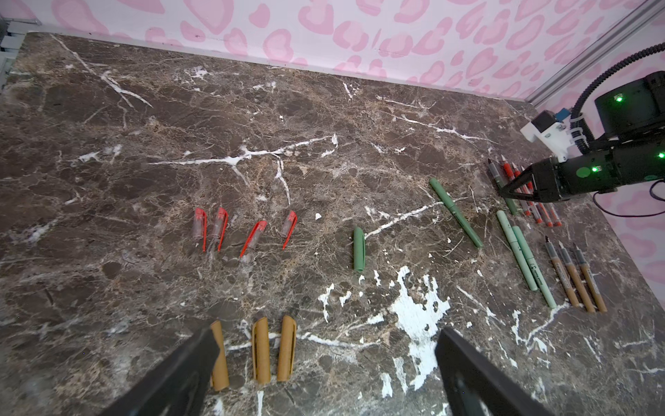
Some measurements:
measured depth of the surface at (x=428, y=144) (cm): 47.8
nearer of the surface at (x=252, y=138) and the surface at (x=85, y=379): surface at (x=85, y=379)
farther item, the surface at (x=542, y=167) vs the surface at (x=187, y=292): surface at (x=542, y=167)
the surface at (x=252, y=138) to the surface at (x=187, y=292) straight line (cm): 21.7
